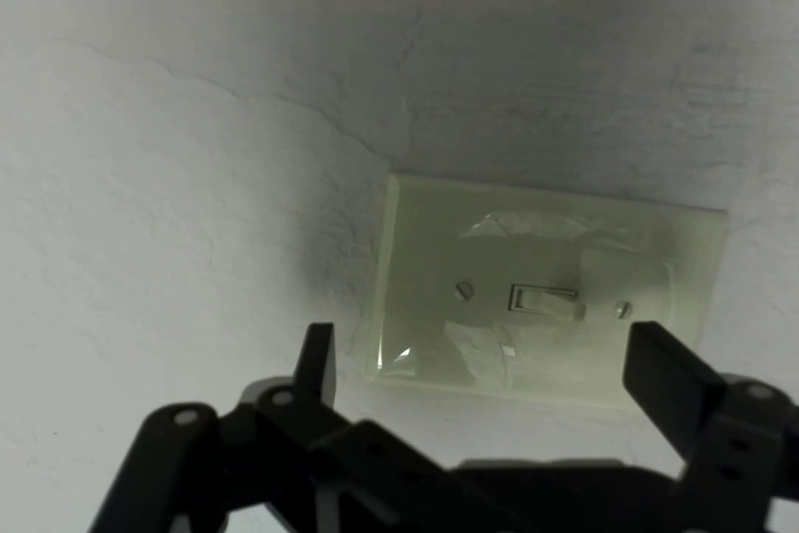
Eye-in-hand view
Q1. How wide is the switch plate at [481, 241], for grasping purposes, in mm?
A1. Close to 79 millimeters.

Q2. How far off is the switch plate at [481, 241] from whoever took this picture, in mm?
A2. 198 millimeters or so.

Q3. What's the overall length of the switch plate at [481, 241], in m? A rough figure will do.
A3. Approximately 0.12 meters.

